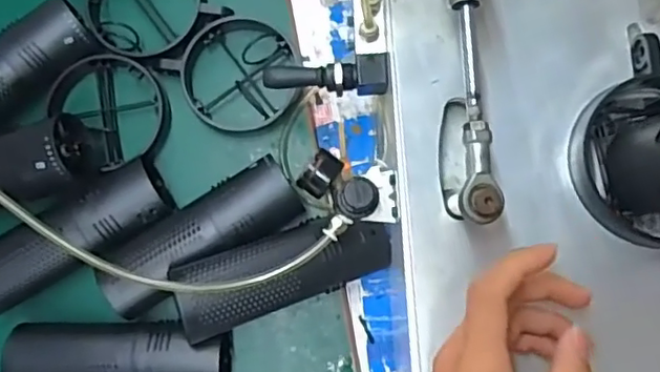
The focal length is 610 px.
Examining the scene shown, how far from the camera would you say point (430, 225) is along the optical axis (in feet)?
1.241

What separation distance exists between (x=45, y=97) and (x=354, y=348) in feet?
1.086

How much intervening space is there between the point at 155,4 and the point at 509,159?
1.131 feet

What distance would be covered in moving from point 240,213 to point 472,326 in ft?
0.736

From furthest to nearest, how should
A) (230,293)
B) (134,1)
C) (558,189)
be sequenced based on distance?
(134,1) > (230,293) > (558,189)

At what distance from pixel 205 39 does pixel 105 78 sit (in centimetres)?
9.4

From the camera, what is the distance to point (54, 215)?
0.459m

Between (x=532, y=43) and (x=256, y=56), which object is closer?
(x=532, y=43)

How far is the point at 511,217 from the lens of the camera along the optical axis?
0.369 m

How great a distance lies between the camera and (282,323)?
1.659ft

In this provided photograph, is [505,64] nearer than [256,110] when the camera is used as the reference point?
Yes

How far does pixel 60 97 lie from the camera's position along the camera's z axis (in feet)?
1.693

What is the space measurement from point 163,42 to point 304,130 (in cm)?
14.5

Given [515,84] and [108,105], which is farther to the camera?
[108,105]

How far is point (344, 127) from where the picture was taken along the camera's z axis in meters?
0.546

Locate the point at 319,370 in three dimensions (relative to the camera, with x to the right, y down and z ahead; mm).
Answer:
(-9, 149, 505)

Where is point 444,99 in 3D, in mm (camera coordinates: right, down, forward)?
(71, -54, 382)

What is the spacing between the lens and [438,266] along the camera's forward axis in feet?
1.239

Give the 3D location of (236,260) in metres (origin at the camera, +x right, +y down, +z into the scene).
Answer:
(-0.069, 0.054, 0.454)

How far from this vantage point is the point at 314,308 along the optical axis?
50.7 cm

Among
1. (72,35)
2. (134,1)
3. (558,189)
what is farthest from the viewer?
(134,1)

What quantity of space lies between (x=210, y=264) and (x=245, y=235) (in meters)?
0.035

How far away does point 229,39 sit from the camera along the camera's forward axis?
533 mm
